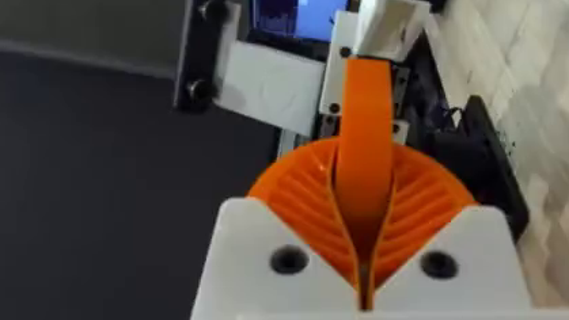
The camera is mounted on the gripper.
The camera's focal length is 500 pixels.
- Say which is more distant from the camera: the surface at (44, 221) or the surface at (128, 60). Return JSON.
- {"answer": "surface at (128, 60)"}
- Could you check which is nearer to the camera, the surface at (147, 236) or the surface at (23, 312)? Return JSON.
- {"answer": "surface at (23, 312)"}
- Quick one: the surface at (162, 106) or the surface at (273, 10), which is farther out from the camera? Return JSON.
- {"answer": "surface at (162, 106)"}
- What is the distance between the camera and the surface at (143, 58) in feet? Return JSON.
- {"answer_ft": 13.1}
